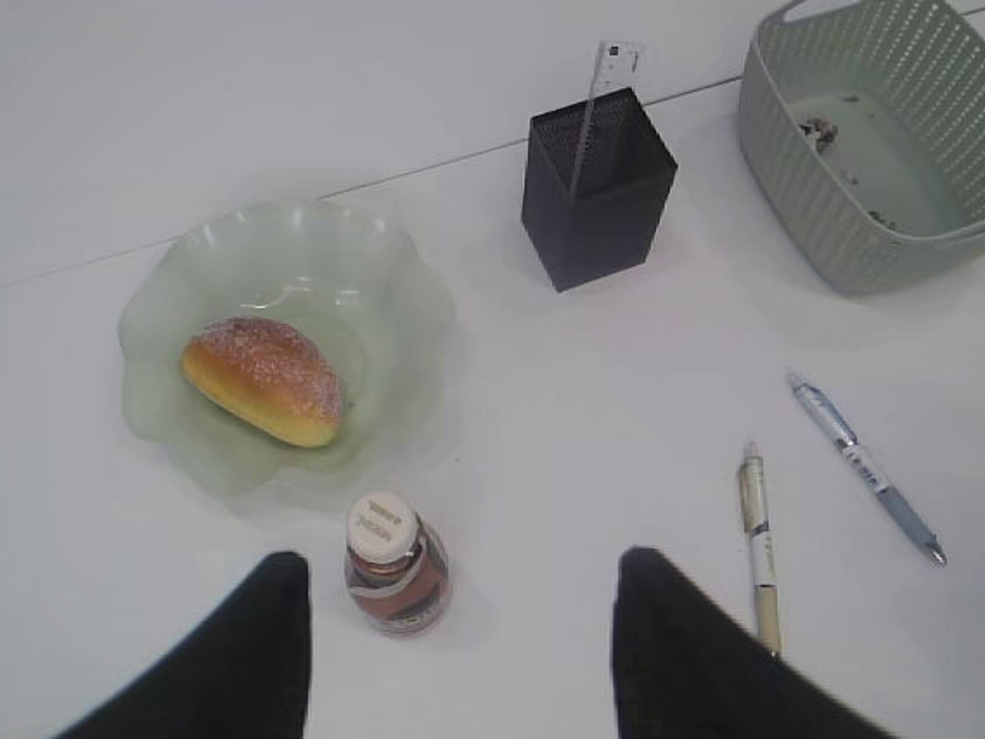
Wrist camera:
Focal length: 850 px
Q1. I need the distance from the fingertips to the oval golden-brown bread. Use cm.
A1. 43.0 centimetres.

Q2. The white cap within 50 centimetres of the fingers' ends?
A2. Yes.

